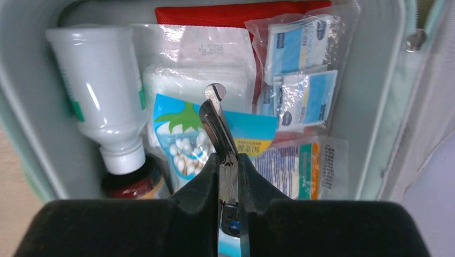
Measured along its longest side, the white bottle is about 10 centimetres.
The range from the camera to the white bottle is 13 centimetres.
